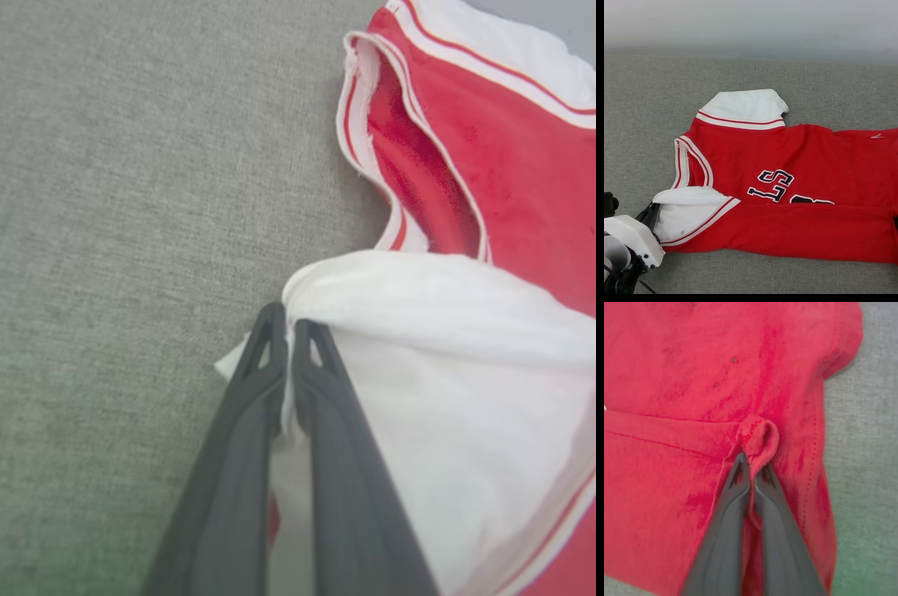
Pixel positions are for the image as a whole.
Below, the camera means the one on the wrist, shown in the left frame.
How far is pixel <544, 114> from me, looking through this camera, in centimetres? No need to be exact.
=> Close to 22cm.
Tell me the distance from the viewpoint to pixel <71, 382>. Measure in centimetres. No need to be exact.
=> Pixel <71, 382> sits about 11cm away.
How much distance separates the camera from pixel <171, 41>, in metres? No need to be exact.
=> Roughly 0.16m.
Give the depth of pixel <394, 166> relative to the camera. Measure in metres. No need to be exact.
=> 0.16m from the camera.
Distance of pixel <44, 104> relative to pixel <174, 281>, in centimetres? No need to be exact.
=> Straight line: 8cm.
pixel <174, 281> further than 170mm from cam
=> nope
